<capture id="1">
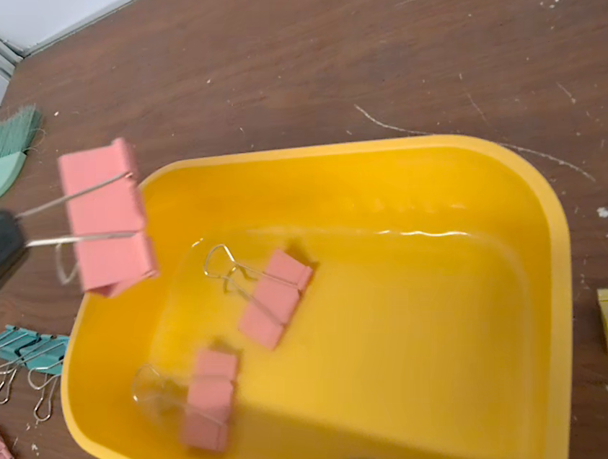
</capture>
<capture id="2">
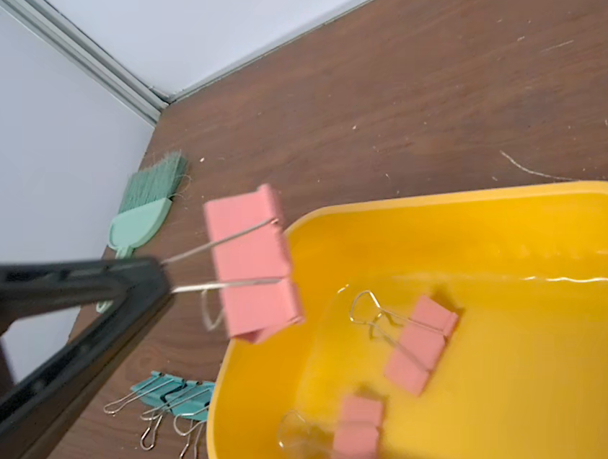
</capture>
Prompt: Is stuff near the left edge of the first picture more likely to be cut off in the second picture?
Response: no

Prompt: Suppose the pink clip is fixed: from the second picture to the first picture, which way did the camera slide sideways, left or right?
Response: right

